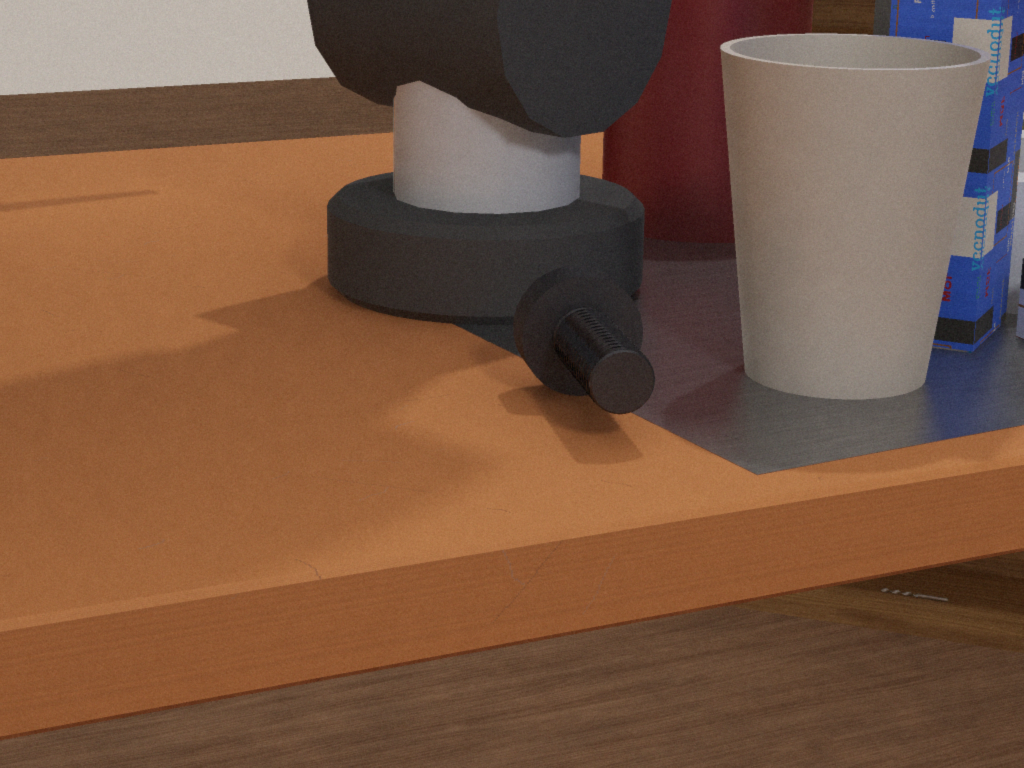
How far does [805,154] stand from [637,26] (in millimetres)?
135

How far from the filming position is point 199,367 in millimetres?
666

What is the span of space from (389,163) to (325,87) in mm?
4358

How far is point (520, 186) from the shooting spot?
0.729 m

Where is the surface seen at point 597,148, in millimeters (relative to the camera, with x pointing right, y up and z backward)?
(43, 119, -1050)

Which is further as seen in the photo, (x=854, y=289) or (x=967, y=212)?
(x=967, y=212)

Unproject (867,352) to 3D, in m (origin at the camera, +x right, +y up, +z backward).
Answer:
(0.109, 0.010, -0.636)

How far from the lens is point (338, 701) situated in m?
1.862

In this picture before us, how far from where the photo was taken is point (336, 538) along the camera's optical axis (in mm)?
522

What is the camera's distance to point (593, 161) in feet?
3.334

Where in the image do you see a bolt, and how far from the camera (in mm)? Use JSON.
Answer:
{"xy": [584, 338], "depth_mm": 607}

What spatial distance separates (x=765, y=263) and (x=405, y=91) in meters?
0.164

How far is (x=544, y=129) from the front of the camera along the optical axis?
2.334 ft

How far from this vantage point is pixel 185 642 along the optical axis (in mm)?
490

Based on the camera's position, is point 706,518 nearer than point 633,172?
Yes

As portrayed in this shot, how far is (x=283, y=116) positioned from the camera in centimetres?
486.0

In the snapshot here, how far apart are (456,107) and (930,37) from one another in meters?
0.163
